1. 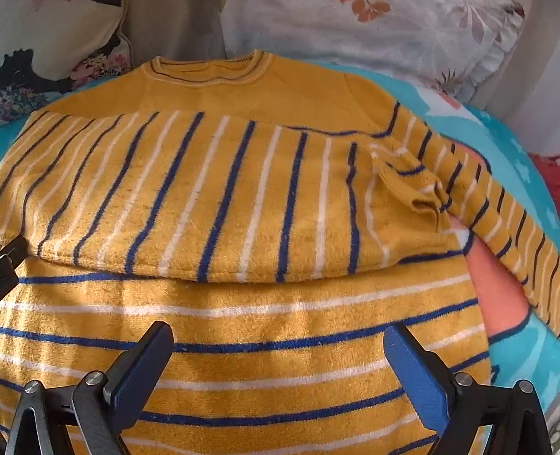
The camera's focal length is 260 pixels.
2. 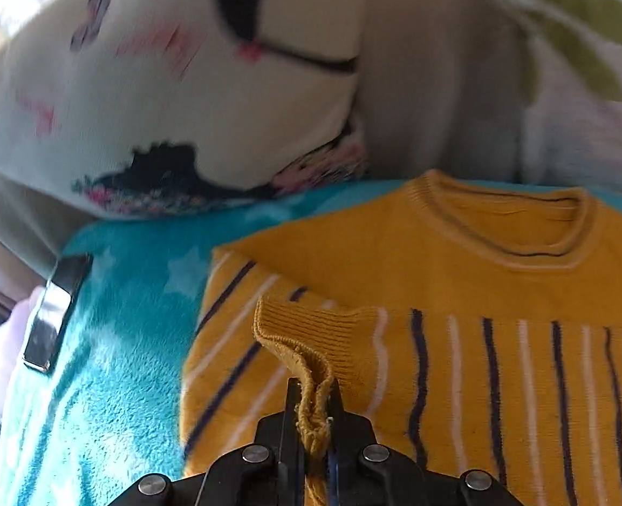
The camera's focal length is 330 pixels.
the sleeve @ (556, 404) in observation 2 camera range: 12.5 cm.
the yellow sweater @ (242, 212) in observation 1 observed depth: 15.1 cm.
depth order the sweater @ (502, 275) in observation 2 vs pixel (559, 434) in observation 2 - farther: The sweater @ (502, 275) in observation 2.
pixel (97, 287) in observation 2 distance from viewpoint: 30.8 cm.
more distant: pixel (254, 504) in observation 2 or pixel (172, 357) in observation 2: Pixel (172, 357) in observation 2.
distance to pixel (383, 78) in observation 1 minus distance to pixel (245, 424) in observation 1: 20.2 cm.
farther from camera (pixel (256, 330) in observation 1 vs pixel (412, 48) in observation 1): Pixel (412, 48) in observation 1.
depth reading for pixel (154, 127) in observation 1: 17.1 cm.
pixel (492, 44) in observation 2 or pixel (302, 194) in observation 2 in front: Pixel (492, 44) in observation 2.
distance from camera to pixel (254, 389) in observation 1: 11.2 cm.
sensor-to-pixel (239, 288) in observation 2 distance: 20.6 cm.
